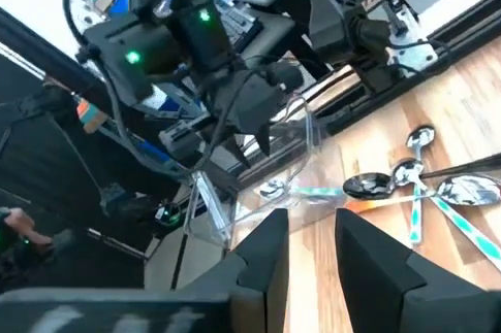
Q: Would panning the wrist camera slightly left bring the light-blue handle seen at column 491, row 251 nearer the image centre?
(A) yes (B) no
A: (B)
Q: A stop to keep the light-blue handle from being shoved away by the gripper should go on which side of the light-blue handle, left or right, in the camera's view?
(A) right (B) left
A: (A)
